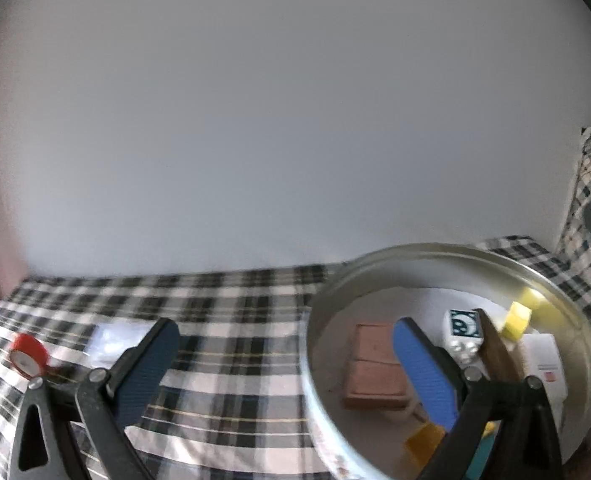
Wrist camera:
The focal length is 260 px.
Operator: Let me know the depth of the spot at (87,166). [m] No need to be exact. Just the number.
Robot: 0.29
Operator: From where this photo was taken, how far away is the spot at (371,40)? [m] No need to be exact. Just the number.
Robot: 0.25
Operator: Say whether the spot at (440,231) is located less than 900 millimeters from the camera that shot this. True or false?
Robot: true
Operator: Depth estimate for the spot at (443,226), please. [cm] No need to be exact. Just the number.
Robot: 36
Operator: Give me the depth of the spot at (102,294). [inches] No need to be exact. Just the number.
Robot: 12
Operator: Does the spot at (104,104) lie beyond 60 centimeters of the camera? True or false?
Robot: false
